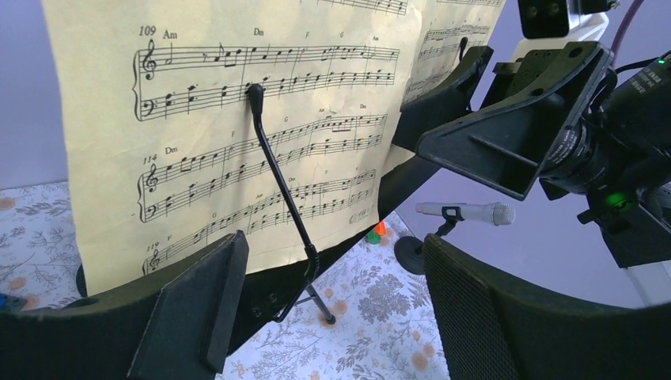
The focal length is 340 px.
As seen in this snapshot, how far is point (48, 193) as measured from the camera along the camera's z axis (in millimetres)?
640

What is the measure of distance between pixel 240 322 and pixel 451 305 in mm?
124

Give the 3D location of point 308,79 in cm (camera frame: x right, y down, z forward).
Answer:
(-1.4, -5.6, 16.7)

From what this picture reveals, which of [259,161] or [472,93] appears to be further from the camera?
[472,93]

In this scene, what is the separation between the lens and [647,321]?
0.043 metres

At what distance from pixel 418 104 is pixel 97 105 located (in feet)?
0.699

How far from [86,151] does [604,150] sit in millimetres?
323

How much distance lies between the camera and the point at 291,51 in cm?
14.7

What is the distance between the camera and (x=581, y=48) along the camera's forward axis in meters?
0.200

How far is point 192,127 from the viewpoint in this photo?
0.404 ft

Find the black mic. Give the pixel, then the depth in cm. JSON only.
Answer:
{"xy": [409, 255], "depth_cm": 89.2}

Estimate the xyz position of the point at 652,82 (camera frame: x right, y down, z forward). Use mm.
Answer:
(217, -76, 232)

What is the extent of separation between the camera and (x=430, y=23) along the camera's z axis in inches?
9.59

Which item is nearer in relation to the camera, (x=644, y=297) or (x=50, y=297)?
(x=644, y=297)

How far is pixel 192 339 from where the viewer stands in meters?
0.095

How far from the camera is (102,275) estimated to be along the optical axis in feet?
0.386

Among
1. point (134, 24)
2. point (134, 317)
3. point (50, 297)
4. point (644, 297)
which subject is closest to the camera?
point (134, 317)

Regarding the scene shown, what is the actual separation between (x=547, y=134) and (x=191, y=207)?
20.8 cm
